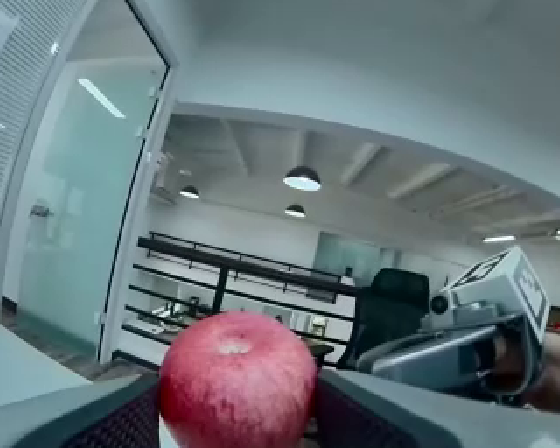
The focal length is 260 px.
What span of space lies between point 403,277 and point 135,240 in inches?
72.56

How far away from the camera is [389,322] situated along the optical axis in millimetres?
1491

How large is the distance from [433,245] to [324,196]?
3155 mm

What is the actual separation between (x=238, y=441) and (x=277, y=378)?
26 millimetres

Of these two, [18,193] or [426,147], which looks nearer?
[18,193]

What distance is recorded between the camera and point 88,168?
1663mm

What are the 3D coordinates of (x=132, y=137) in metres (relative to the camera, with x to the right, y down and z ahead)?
(-1.059, -0.653, 1.709)

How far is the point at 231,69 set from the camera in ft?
6.714

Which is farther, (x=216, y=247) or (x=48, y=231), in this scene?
(x=216, y=247)

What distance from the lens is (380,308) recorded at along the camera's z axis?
1.544 metres

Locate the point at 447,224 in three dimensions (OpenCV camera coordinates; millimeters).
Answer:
(4469, -30, 6593)

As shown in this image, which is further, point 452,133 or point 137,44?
point 452,133

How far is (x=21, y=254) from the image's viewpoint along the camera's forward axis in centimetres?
156.9

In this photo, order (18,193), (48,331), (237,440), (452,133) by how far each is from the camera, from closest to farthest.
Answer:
(237,440), (18,193), (48,331), (452,133)

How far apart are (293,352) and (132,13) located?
2.041 m

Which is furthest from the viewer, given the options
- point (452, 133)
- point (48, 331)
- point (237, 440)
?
point (452, 133)

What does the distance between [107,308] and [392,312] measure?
6.314 feet

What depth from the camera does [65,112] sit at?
67.68 inches

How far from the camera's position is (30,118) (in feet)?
2.526

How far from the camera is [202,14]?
2021 mm

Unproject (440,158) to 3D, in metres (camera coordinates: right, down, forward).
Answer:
(1.352, -0.562, 2.080)

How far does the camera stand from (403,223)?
260.19 inches

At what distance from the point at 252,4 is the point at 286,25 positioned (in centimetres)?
43.7
